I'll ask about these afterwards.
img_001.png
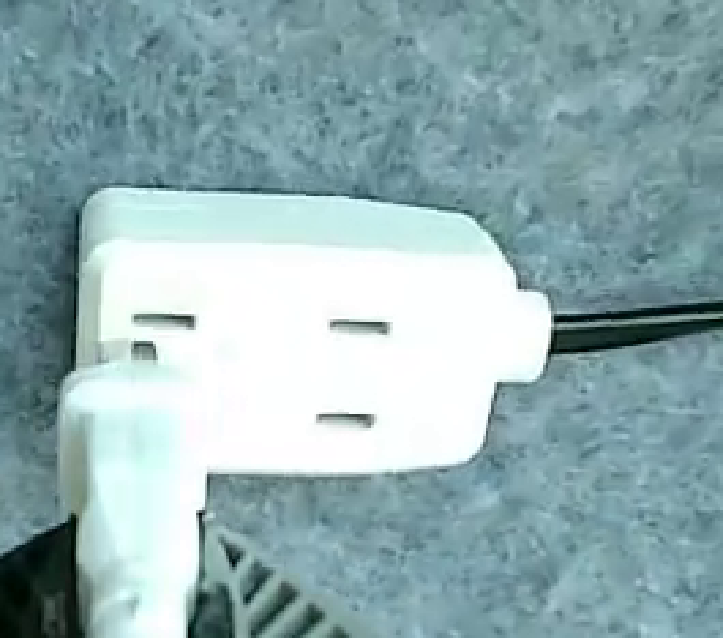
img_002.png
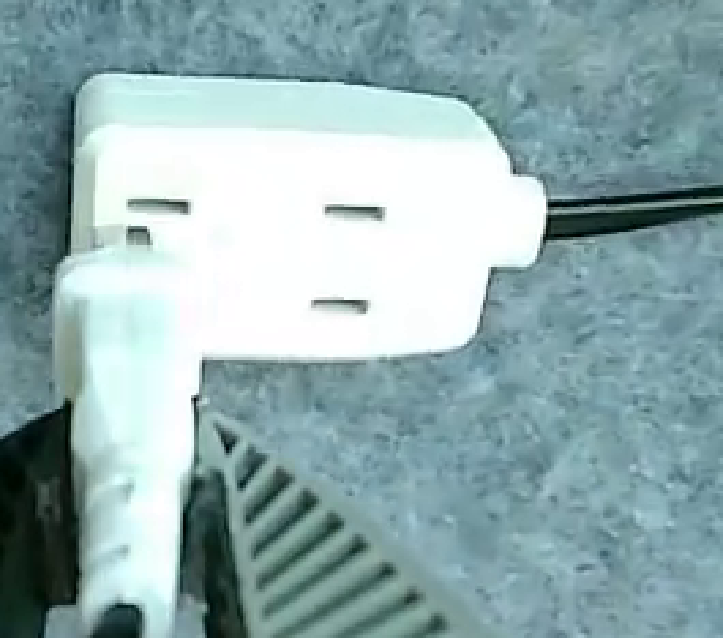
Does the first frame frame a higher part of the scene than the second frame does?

yes

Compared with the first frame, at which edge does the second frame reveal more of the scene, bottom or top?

bottom

